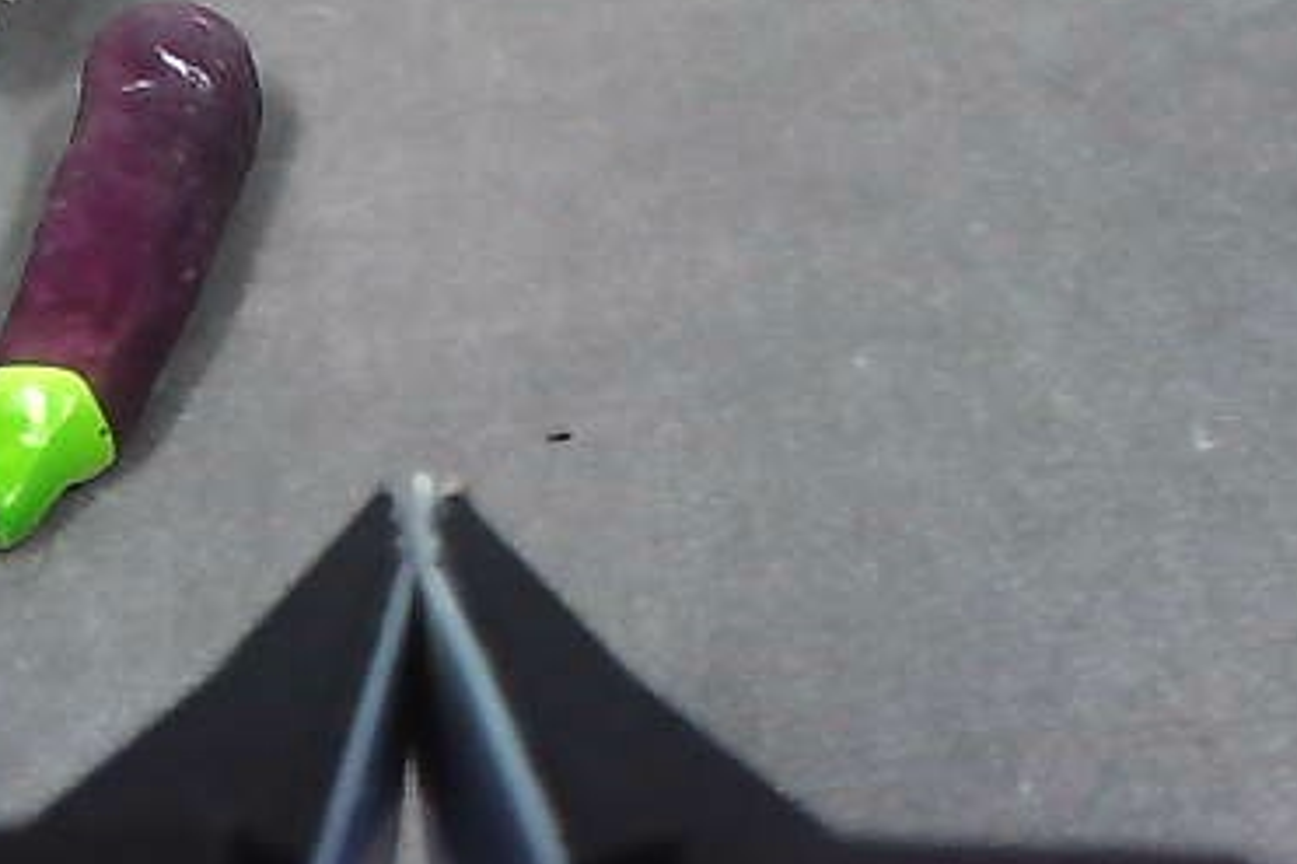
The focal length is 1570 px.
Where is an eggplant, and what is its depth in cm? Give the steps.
Pixel: (159, 159)
Edges: (29, 256), (192, 309)
Size in pixels = √((192 − 29)² + (309 − 256)²) = 171 px
Actual size ≈ 3.5 cm
Distance = focal length × actual size / size in pixels = 1570 × 3.5 / 171 = 32.1 cm
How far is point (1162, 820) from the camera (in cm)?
23.9
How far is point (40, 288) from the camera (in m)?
0.32
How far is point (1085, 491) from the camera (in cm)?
29.8
